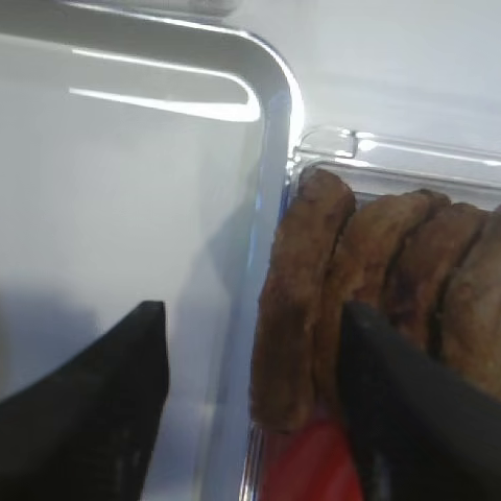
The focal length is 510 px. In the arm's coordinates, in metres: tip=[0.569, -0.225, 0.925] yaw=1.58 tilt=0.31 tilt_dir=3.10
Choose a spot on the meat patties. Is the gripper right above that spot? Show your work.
Meat patties: pixel (405, 297)
Spot straight below the gripper: (253, 324)
Error right in the picture ≈ 0.048 m
Error up in the picture ≈ 0.004 m
Picture right, in the arm's axes = (cos(yaw), sin(yaw)) = (cos(1.58), sin(1.58)) = (-0.009, 1.000)
Picture up, in the arm's axes = (-sin(yaw), cos(yaw)) = (-1.000, -0.009)
Move = error right · picture right + error up · picture up = 0.048 · (-0.009, 1.000) + 0.004 · (-1.000, -0.009) = (-0.004, 0.048) m
Goal = tip + move = (0.569, -0.225) + (-0.004, 0.048) = (0.565, -0.177) m
Distance to move = √((-0.004)² + 0.048²) = 0.048 m
Lined up (within 0.02 m)? 0.048 ≥ 0.02, so no
